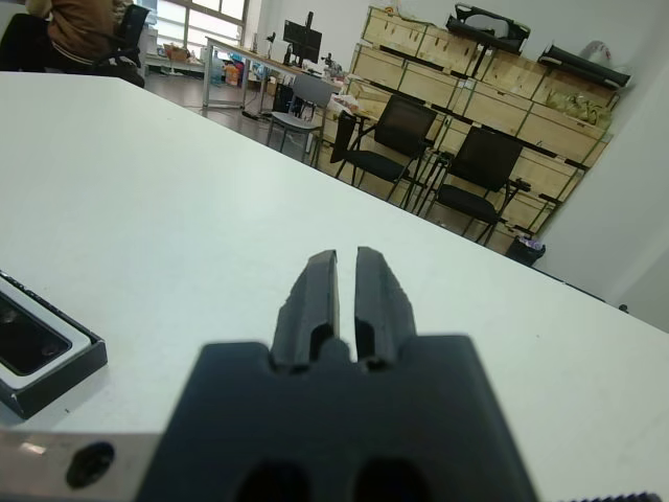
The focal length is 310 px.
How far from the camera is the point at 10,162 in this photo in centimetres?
34.4

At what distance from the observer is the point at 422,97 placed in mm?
2396

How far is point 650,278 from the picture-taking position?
70.43 inches

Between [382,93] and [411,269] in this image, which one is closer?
[411,269]

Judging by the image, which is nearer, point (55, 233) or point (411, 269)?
point (55, 233)

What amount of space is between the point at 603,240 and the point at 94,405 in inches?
98.91

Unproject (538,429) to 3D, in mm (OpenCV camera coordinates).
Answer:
(164, 136, 261)

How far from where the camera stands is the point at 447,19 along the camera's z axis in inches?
81.95

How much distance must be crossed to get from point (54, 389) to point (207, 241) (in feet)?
0.660

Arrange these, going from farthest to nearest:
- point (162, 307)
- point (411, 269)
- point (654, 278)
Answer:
point (654, 278) > point (411, 269) > point (162, 307)

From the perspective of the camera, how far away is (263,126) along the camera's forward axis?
3366 mm

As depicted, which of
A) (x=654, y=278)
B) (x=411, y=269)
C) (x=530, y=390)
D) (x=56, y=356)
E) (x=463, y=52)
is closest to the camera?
(x=56, y=356)

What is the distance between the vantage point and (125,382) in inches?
7.33

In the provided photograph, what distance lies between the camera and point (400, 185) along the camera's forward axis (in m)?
2.451

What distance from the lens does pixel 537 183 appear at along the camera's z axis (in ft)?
7.025

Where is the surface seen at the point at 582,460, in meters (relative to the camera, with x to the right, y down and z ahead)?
(0.192, 0.155, 0.245)

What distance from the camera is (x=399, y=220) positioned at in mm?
603

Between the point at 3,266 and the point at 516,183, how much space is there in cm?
245.6

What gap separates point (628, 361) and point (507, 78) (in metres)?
2.359

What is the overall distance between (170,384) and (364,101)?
2813 millimetres

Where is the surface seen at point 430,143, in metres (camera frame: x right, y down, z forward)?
(0.629, -0.922, 2.294)

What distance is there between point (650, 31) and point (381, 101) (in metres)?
1.846
